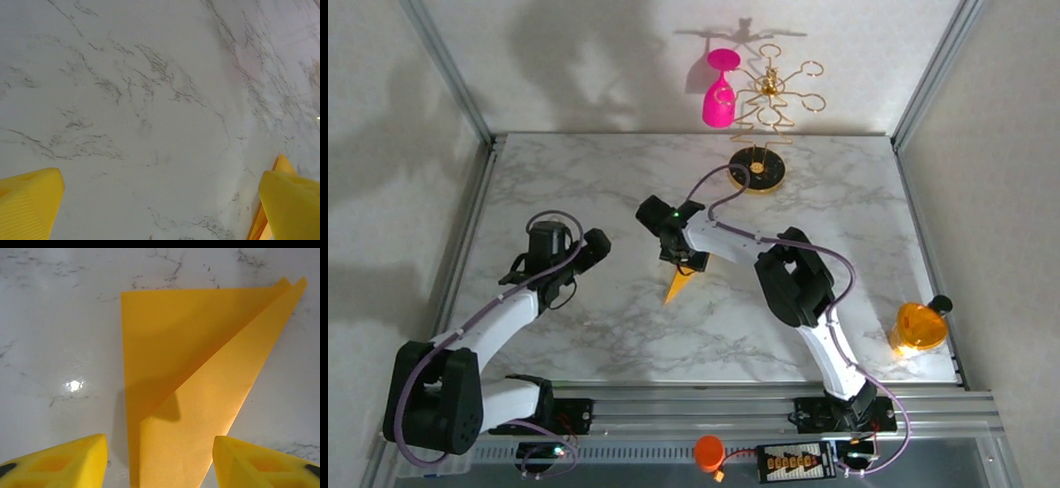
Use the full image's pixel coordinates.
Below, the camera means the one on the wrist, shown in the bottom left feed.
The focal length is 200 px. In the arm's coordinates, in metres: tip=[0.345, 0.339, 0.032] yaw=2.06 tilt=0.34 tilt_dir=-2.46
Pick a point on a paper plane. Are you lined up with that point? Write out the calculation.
Paper plane: at (200, 383)
Going straight down, the gripper lands at: (163, 430)
Gap right in the picture ≈ 0.020 m
Gap up in the picture ≈ 0.027 m
Picture right, in the arm's axes = (cos(yaw), sin(yaw)) = (cos(2.06), sin(2.06)) = (-0.470, 0.883)
Picture up, in the arm's axes = (-sin(yaw), cos(yaw)) = (-0.883, -0.470)
Move = gap right × picture right + gap up × picture up = 0.020 × (-0.470, 0.883) + 0.027 × (-0.883, -0.470) = (-0.033, 0.005) m
New position = tip + move = (0.345, 0.339) + (-0.033, 0.005) = (0.312, 0.344) m
Length of the move = √((-0.033)² + 0.005²) = 0.033 m
Lined up (within 0.02 m)? 0.033 ≥ 0.02, so no
